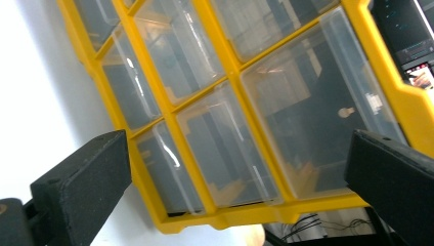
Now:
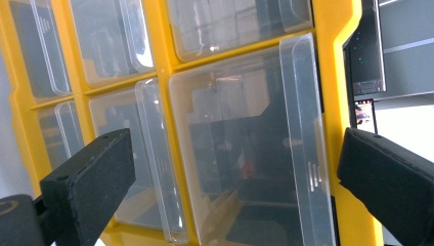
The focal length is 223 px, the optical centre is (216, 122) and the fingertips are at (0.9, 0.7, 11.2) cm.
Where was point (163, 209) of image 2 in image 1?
[259, 182]
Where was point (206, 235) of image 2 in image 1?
[300, 188]
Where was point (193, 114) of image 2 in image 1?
[263, 103]
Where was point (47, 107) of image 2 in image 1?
[143, 132]
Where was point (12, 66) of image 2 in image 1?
[113, 110]
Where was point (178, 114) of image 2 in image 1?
[255, 104]
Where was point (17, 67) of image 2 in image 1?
[116, 110]
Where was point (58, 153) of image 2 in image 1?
[157, 169]
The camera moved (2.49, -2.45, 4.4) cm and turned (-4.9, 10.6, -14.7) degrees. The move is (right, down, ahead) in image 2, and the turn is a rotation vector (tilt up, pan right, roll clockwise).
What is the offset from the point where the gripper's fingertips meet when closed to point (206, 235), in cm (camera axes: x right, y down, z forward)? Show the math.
Match in image 1: (300, 188)
Lens distortion: small
Without the rotation = (300, 188) rotated by (4.9, -10.6, 14.7) degrees = (239, 178)
Parallax in y = 178 - 235 = -57 px
Pixels from centre = 178 - 122 = 56 px
Depth = (focal length · move down - pixels from centre · move ahead) / parallax = (223 · (-2.45) - 56 · 4.4) / (-57) = (-546.35 - 246.4) / (-57) = -792.75 / (-57) = 13.9 cm
Right of the camera = (x - centre x) · depth / focal length = (206 - 216) · 13.9 / 223 = -0.6 cm
Down from the camera = (y - centre y) · depth / focal length = (235 - 122) · 13.9 / 223 = 7.0 cm
From the fingertips = (right, down, depth) - fingertips = (-0.6, 7.0, 13.9) - (0.9, 0.7, 11.2) = (-1.5, 6.3, 2.7) cm
Between the fingers? no
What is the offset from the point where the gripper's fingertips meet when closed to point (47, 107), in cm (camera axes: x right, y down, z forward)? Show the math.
Match in image 1: (143, 132)
Lens distortion: small
Without the rotation = (143, 132) rotated by (4.9, -10.6, 14.7) degrees = (96, 87)
Parallax in x = 96 - 47 = 49 px
Pixels from centre = 96 - 216 = -120 px
Depth = (focal length · move right - pixels from centre · move ahead) / parallax = (223 · 2.49 - (-120) · 4.4) / 49 = (555.27 - (-528)) / 49 = 1083.27 / 49 = 22.1 cm
Right of the camera ≈ -16.9 cm
Down from the camera ≈ -1.6 cm
From the fingertips = (right, down, depth) - fingertips = (-16.9, -1.6, 22.1) - (0.9, 0.7, 11.2) = (-17.8, -2.3, 10.9) cm
Between the fingers? no
